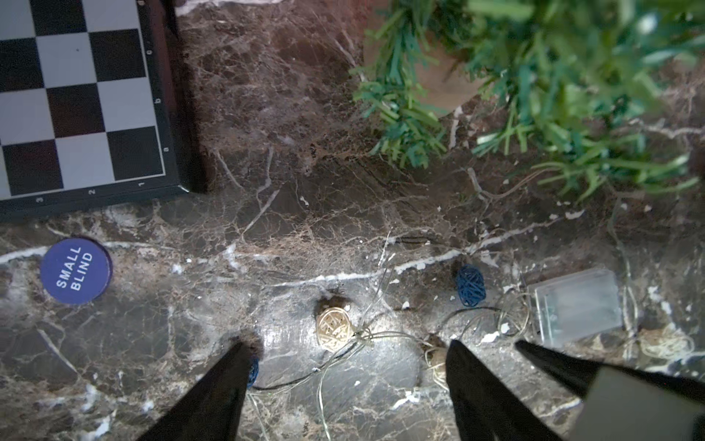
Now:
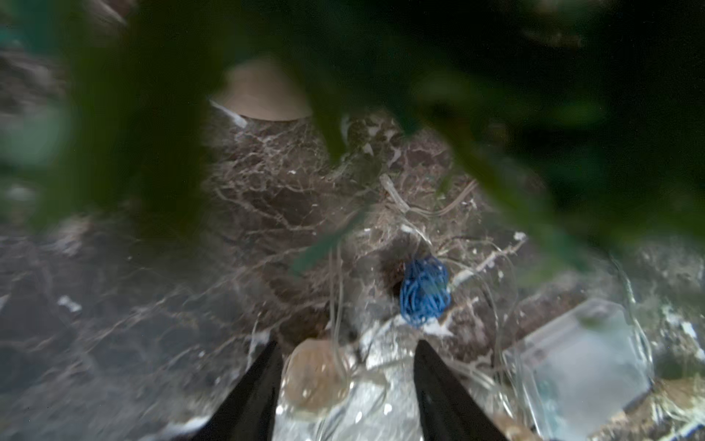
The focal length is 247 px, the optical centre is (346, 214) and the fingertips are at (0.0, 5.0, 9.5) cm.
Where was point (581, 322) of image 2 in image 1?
[583, 277]
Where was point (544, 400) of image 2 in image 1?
[550, 315]
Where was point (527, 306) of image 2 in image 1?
[549, 262]
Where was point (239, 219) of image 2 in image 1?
[388, 173]
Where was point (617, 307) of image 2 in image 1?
[611, 272]
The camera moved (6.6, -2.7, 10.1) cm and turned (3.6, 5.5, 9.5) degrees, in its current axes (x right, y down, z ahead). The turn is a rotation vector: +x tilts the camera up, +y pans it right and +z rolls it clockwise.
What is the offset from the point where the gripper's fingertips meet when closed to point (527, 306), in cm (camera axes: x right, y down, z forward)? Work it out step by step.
In image 1: (549, 262)
Lens distortion: small
Without the rotation = (549, 262) rotated by (-3.6, -5.5, -9.5) degrees = (520, 244)
Shift in y = 244 - 306 = -62 px
Pixels from centre = 244 - 214 = 30 px
Depth = (focal length * move down - pixels from centre * move ahead) / shift = (247 * (-2.7) - 30 * 10.1) / (-62) = (-666.9 - 303) / (-62) = -969.9 / (-62) = 15.6 cm
Right of the camera ≈ 11.4 cm
Down from the camera ≈ 5.5 cm
From the fingertips = (right, down, depth) - fingertips = (11.4, 5.5, 15.6) - (0.0, 5.0, 9.5) = (11.4, 0.5, 6.1) cm
Would the fingertips close on that exact spot? no
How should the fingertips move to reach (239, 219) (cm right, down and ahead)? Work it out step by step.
In image 1: (388, 173)
Lens distortion: small
Without the rotation = (388, 173) rotated by (-3.6, -5.5, -9.5) degrees = (358, 185)
Shift in x = 358 - 239 = 119 px
Pixels from centre = 358 - 346 = 12 px
Depth = (focal length * move right - pixels from centre * move ahead) / shift = (247 * 6.6 - 12 * 10.1) / 119 = (1630.2 - 121.2) / 119 = 1509 / 119 = 12.7 cm
Right of the camera = (x - centre x) * depth / focal length = (239 - 346) * 12.7 / 247 = -5.5 cm
Down from the camera = (y - centre y) * depth / focal length = (219 - 214) * 12.7 / 247 = 0.3 cm
From the fingertips = (right, down, depth) - fingertips = (-5.5, 0.3, 12.7) - (0.0, 5.0, 9.5) = (-5.5, -4.7, 3.2) cm
Would the fingertips close on that exact spot? no
